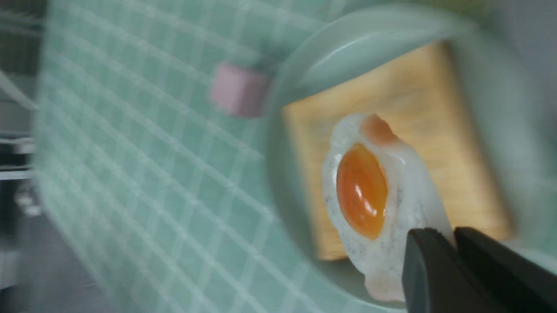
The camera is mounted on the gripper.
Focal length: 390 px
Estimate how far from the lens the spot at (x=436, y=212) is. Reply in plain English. 11.1 centimetres or so.
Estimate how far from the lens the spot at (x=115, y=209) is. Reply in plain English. 50.3 centimetres or so.
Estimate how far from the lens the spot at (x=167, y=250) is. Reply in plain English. 43.2 centimetres or so.
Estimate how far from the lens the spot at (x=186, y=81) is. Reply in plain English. 40.9 centimetres or so.
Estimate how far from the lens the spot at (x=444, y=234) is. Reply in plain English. 10.6 centimetres or so.
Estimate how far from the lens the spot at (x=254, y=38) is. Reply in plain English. 34.8 centimetres or so.
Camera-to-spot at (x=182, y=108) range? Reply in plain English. Estimated at 41.3 centimetres.
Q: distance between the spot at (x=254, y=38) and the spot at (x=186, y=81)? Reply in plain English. Looks like 10.0 centimetres.
